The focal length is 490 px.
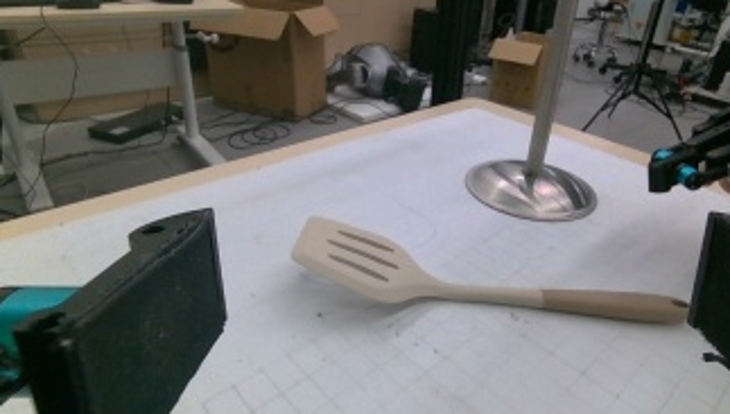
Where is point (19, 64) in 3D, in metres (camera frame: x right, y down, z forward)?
(-1.116, -0.463, 1.680)

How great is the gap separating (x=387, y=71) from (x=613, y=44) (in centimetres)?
206.6

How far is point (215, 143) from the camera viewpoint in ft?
6.993

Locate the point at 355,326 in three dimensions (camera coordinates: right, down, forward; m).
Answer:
(-0.006, 0.086, 0.356)

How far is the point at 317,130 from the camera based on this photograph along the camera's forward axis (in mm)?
2280

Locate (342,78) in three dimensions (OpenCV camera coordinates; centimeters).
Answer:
(-11.7, -69.7, 267.0)

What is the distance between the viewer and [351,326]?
356mm

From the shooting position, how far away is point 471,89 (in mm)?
3004

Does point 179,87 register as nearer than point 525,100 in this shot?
Yes

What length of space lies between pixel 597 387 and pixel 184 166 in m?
1.930

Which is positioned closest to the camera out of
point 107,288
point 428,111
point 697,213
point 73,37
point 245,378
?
point 107,288

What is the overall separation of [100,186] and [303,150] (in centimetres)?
150.3

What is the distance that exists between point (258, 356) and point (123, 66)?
1.832 m

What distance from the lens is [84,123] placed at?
2.329 m

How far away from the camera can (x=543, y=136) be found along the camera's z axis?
1.689 feet

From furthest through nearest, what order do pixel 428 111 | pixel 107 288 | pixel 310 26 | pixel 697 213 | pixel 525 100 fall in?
pixel 525 100
pixel 310 26
pixel 428 111
pixel 697 213
pixel 107 288

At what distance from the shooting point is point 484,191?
53.8cm

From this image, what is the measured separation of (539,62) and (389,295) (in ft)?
8.447

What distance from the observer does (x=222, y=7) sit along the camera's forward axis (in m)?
1.601

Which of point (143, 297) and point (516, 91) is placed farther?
point (516, 91)

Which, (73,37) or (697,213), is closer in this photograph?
(697,213)

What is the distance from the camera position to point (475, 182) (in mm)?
555

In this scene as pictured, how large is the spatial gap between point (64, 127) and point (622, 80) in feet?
10.735
